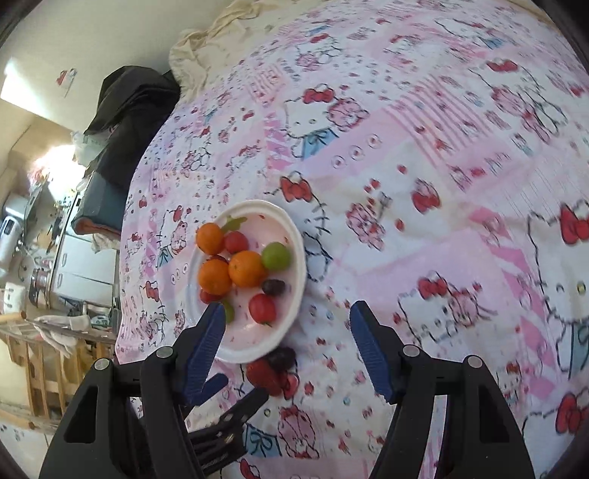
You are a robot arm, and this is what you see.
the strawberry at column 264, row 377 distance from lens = 0.201m
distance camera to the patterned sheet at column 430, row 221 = 0.175m
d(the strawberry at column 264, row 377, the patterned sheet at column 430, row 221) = 0.211m
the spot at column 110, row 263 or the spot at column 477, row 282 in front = the spot at column 477, row 282
